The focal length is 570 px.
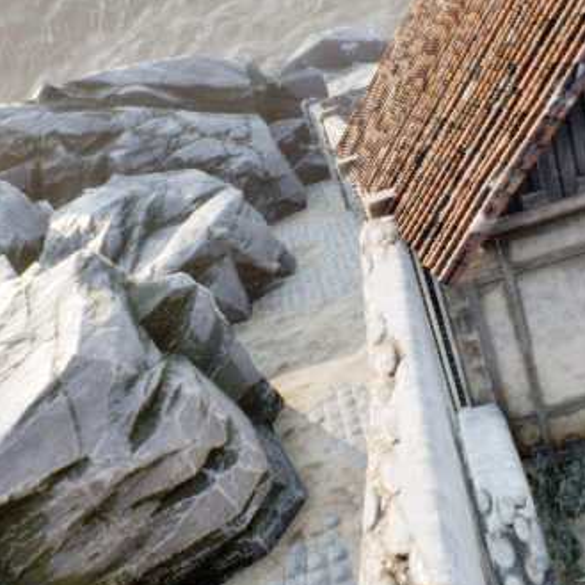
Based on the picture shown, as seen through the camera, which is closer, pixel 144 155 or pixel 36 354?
pixel 36 354

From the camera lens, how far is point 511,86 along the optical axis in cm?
529

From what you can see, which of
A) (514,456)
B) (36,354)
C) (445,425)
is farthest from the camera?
(36,354)

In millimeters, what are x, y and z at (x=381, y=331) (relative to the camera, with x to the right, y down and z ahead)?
(691, 289, 4647)

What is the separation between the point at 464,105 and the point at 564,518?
438cm

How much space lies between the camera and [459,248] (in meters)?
4.91

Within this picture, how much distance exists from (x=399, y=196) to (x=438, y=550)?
4.94m

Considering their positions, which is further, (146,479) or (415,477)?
(146,479)

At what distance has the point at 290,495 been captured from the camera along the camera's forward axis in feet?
24.3

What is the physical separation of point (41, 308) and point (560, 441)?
6644mm

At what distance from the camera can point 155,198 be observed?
15892 millimetres

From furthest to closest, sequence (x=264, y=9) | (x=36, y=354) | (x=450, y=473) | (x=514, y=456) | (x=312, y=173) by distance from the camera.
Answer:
(x=264, y=9), (x=312, y=173), (x=36, y=354), (x=514, y=456), (x=450, y=473)

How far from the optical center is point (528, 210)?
541 cm

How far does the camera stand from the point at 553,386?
651 centimetres

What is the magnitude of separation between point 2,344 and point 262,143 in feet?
48.5

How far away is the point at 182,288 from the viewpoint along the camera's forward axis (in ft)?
28.3

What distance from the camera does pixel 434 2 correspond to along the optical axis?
9.35 m

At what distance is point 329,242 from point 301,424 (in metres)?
8.00

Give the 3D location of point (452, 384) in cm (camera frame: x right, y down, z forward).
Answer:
(191, 108, 720)

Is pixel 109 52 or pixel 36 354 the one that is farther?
pixel 109 52

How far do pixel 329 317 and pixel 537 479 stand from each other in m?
5.88

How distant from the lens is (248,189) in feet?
64.5

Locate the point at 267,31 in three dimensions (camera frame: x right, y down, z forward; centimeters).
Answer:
(-303, -3087, 6423)
